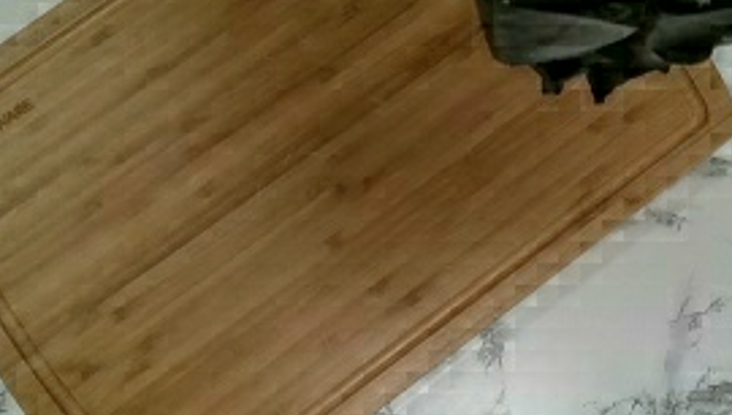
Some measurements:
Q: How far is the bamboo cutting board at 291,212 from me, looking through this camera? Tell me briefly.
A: 18.3 inches from the camera.
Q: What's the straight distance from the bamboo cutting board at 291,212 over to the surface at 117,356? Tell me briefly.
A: roughly 4.7 inches
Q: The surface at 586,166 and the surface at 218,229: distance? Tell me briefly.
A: Estimated: 8.2 inches.
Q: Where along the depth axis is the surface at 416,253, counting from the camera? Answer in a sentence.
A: It's roughly 18.0 inches from the lens.
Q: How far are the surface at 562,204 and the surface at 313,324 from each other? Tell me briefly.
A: About 6.0 inches, straight-line.
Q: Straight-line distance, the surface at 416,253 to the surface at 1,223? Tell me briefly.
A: Roughly 9.0 inches in a straight line.
